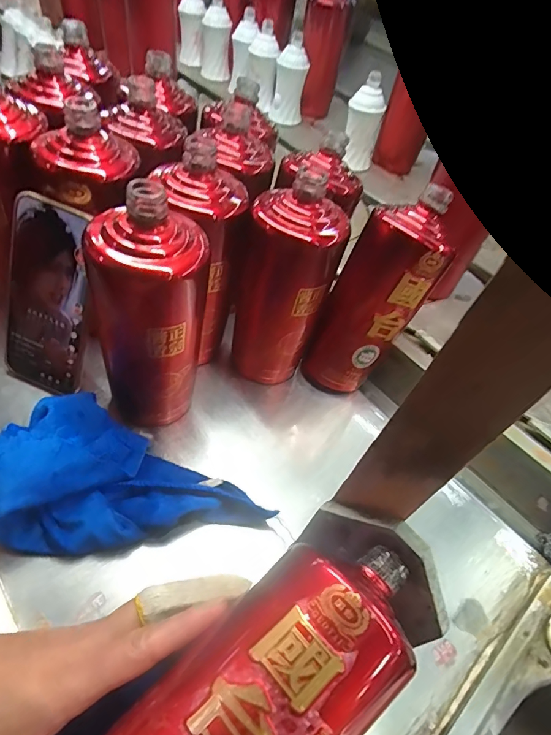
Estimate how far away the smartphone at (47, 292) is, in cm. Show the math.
Edges: (52, 201), (45, 391)
True size parallel to the image plane ~ 16.9 cm
Size in the image = sqrt((52 - 45)**2 + (391 - 201)**2) = 190 px
Focal length ~ 410 px
Depth = focal length * true size / size in the image = 410 * 16.9 / 190 = 36.5 cm
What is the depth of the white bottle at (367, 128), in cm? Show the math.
Edges: (371, 71), (360, 172)
True size parallel to the image plane ~ 15.3 cm
Size in the image = sqrt((371 - 360)**2 + (172 - 71)**2) = 102 px
Depth = focal length * true size / size in the image = 410 * 15.3 / 102 = 61.5 cm
